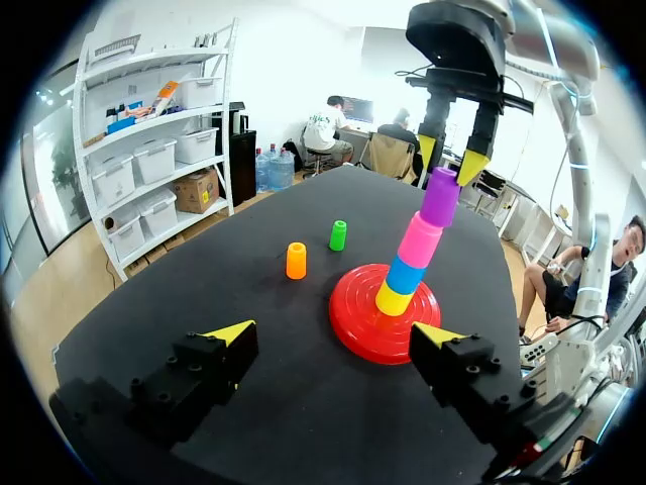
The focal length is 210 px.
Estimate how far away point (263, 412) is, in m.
0.169
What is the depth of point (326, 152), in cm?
218.9
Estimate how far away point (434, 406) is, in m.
0.188
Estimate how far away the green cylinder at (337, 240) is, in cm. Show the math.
True span ≈ 5.7 cm
Endpoints: (336, 251), (340, 221)
Span in the image = √((340 - 336)² + (251 - 221)²) = 30 px
Depth = focal length × true span / span in the image = 210 × 5.7 / 30 = 39.9 cm
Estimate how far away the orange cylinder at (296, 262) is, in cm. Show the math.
True span ≈ 5.8 cm
Endpoints: (296, 243), (296, 279)
Span in the image = 279 - 243 = 36 px
Depth = focal length × true span / span in the image = 210 × 5.8 / 36 = 33.8 cm
